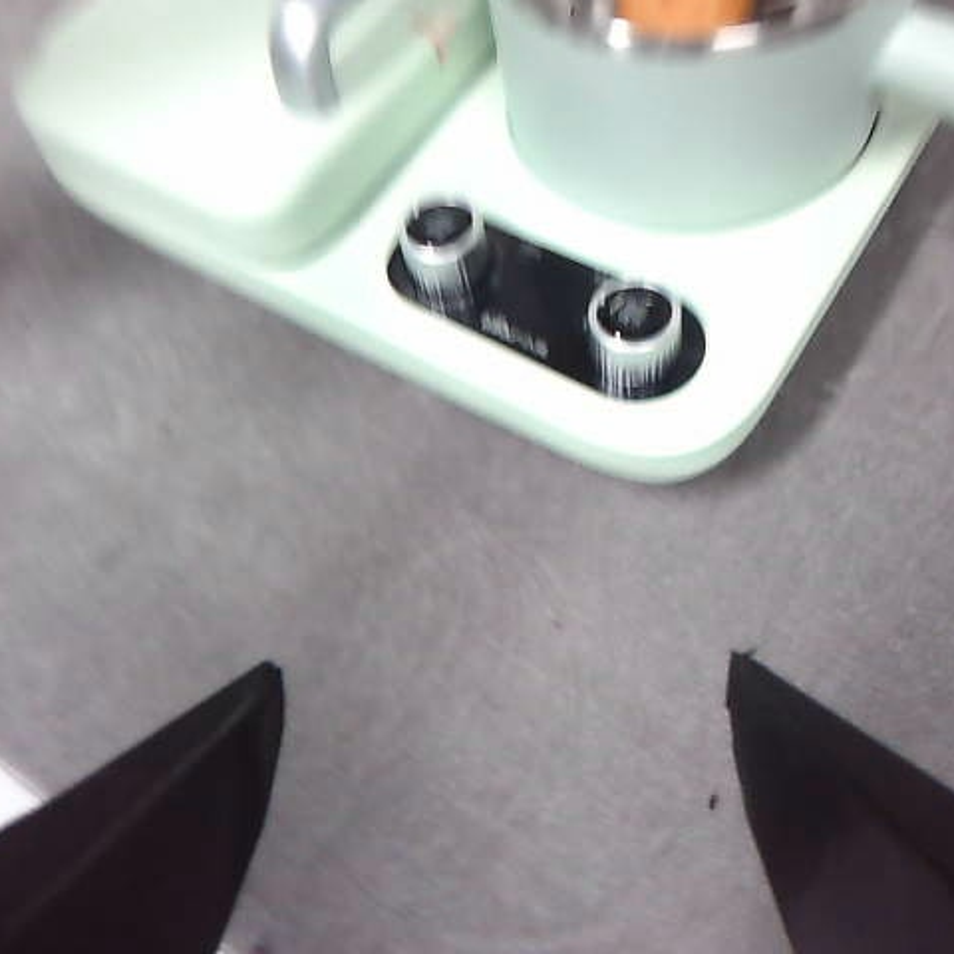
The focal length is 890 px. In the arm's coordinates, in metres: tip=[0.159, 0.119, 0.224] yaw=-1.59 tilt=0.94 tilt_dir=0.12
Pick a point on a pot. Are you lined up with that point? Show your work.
Pot: at (710, 130)
Where the gripper would land if it went straight down: (616, 893)
Error right in the image ≈ 0.055 m
Error up in the image ≈ 0.225 m
Image right, in the arm's axes = (cos(yaw), sin(yaw)) = (cos(-1.59), sin(-1.59)) = (-0.019, -1.000)
Image up, in the arm's axes = (-sin(yaw), cos(yaw)) = (1.000, -0.019)
Move = error right × image right + error up × image up = 0.055 × (-0.019, -1.000) + 0.225 × (1.000, -0.019) = (0.224, -0.059) m
Target = tip + move = (0.159, 0.119) + (0.224, -0.059) = (0.383, 0.060) m
Length of the move = √(0.224² + (-0.059)²) = 0.232 m
Lined up (within 0.02 m)? 0.232 ≥ 0.02, so no
